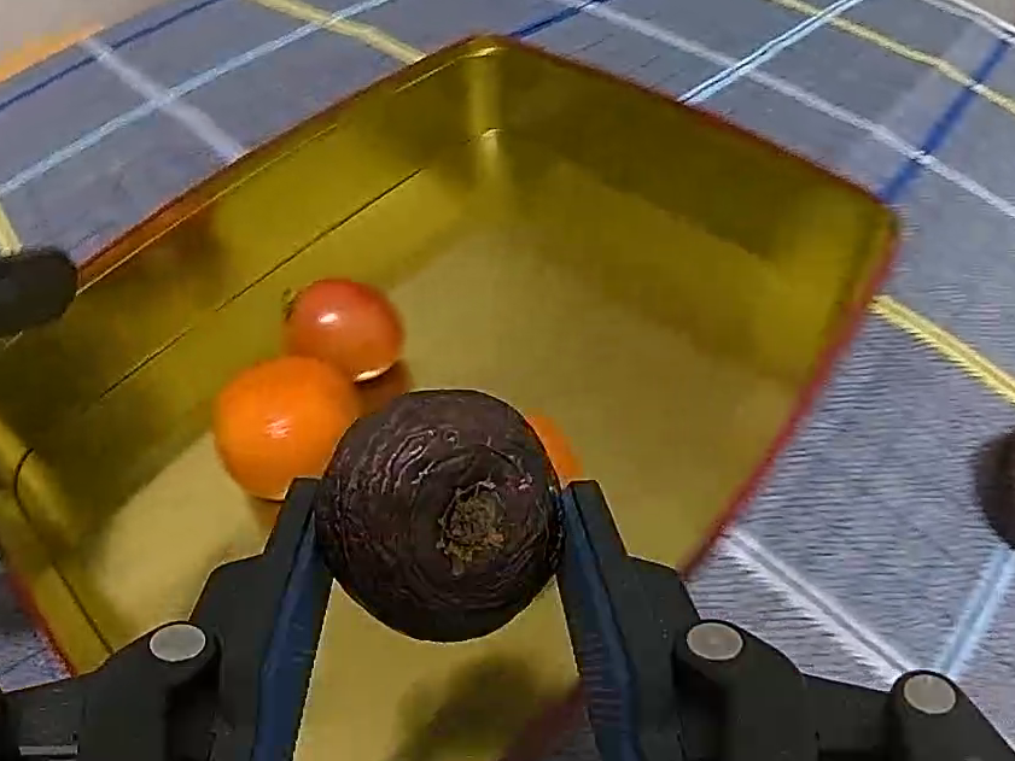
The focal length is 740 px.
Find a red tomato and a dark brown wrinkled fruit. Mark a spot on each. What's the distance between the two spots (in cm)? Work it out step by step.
Red tomato: pixel (343, 325), depth: about 20.7 cm
Dark brown wrinkled fruit: pixel (441, 513), depth: about 10.3 cm
Difference in the image plane: about 3.7 cm
Depth difference = 20.7 - 10.3 = 10.4 cm
Distance = sqrt(difference in the image plane^2 + depth difference^2) = sqrt(3.7^2 + 10.4^2) = 11.0 cm
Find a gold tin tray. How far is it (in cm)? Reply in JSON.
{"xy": [689, 238], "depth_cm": 25.4}
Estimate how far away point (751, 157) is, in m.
0.22
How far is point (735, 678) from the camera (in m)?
0.07
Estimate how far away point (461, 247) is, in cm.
26.3
